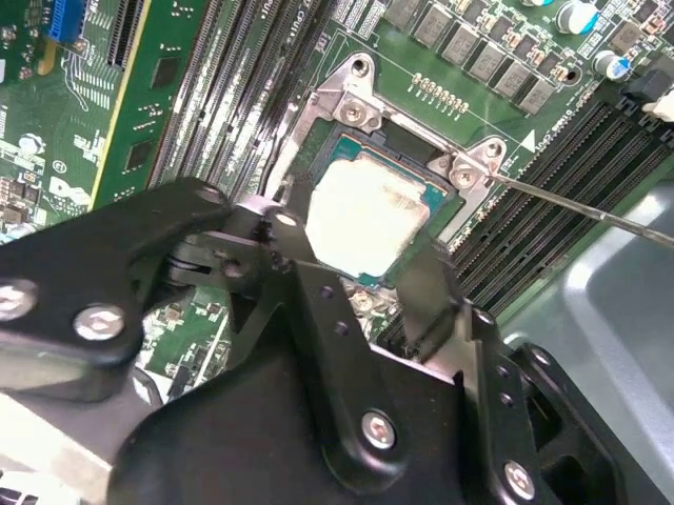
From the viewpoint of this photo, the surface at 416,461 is 6.8 cm away.
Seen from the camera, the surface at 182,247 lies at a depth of 9.5 cm.
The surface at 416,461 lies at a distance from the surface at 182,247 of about 6.6 cm.
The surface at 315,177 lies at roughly 15.3 cm from the camera.
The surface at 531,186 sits 14.3 cm from the camera.
